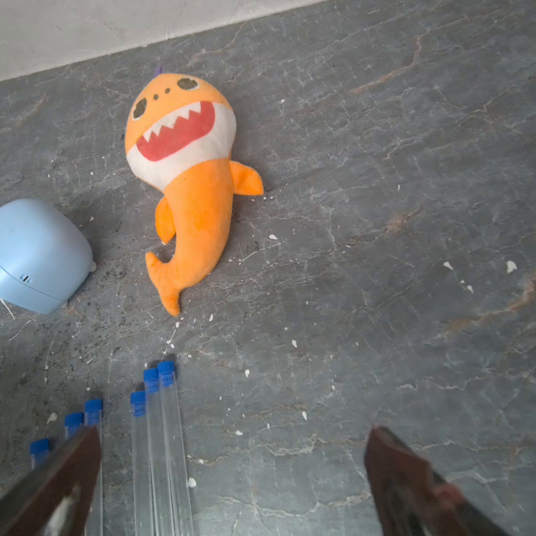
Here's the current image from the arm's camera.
[request] Determine the displacement, expressed in the gripper frame, that brings the fingertips to the orange shark plush @ [182, 123]. Reply in plain English.
[reply] From the current fingertip position, the orange shark plush @ [182, 123] is reached by moving 5.3 cm left, 7.5 cm up and 24.6 cm forward.
[request] How far is the blue stopper @ [167, 367] from where the fingertips are? Reply in plain English.
[reply] Measured at the fingertips, my distance to the blue stopper @ [167, 367] is 20.4 cm.
[request] To point my fingers straight at the test tube @ [182, 508], up or down in my image? Reply in plain English.
[reply] In this camera frame, the fingers aim at the test tube @ [182, 508] once they move down.
[request] Do we move right or left to line up with the test tube @ [182, 508]? Reply in plain English.
[reply] Relative to the gripper, the test tube @ [182, 508] is on the left.
[request] Would the hand remain short of the test tube @ [182, 508] following a 16 cm forward move along its axis? True or false?
[reply] False
